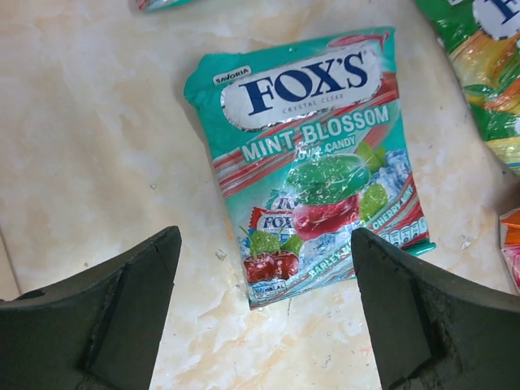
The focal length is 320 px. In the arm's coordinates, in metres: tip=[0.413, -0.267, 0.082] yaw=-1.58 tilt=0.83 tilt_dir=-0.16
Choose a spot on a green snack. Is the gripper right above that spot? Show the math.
Green snack: at (326, 180)
Going straight down, the gripper lands at: (256, 224)
Error right in the picture ≈ 0.041 m
Error up in the picture ≈ 0.026 m
Picture right, in the arm's axes = (cos(yaw), sin(yaw)) = (cos(-1.58), sin(-1.58)) = (-0.009, -1.000)
Picture up, in the arm's axes = (-sin(yaw), cos(yaw)) = (1.000, -0.009)
Move = error right × picture right + error up × picture up = 0.041 × (-0.009, -1.000) + 0.026 × (1.000, -0.009) = (0.026, -0.041) m
Target = tip + move = (0.413, -0.267) + (0.026, -0.041) = (0.439, -0.308) m
Distance to move = √(0.026² + (-0.041)²) = 0.049 m
Lined up (within 0.02 m)? 0.049 ≥ 0.02, so no
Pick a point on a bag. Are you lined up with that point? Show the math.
Bag: at (479, 30)
Going straight down, the gripper lands at: (256, 224)
Error right in the picture ≈ 0.142 m
Error up in the picture ≈ 0.121 m
Picture right, in the arm's axes = (cos(yaw), sin(yaw)) = (cos(-1.58), sin(-1.58)) = (-0.009, -1.000)
Picture up, in the arm's axes = (-sin(yaw), cos(yaw)) = (1.000, -0.009)
Move = error right × picture right + error up × picture up = 0.142 × (-0.009, -1.000) + 0.121 × (1.000, -0.009) = (0.120, -0.143) m
Target = tip + move = (0.413, -0.267) + (0.120, -0.143) = (0.533, -0.410) m
Distance to move = √(0.120² + (-0.143)²) = 0.187 m
Lined up (within 0.02 m)? 0.187 ≥ 0.02, so no
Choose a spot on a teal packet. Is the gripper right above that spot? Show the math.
Teal packet: at (302, 121)
Going straight down, the gripper lands at: (256, 224)
Error right in the picture ≈ 0.024 m
Error up in the picture ≈ 0.059 m
Picture right, in the arm's axes = (cos(yaw), sin(yaw)) = (cos(-1.58), sin(-1.58)) = (-0.009, -1.000)
Picture up, in the arm's axes = (-sin(yaw), cos(yaw)) = (1.000, -0.009)
Move = error right × picture right + error up × picture up = 0.024 × (-0.009, -1.000) + 0.059 × (1.000, -0.009) = (0.059, -0.025) m
Target = tip + move = (0.413, -0.267) + (0.059, -0.025) = (0.472, -0.292) m
Distance to move = √(0.059² + (-0.025)²) = 0.064 m
Lined up (within 0.02 m)? 0.064 ≥ 0.02, so no
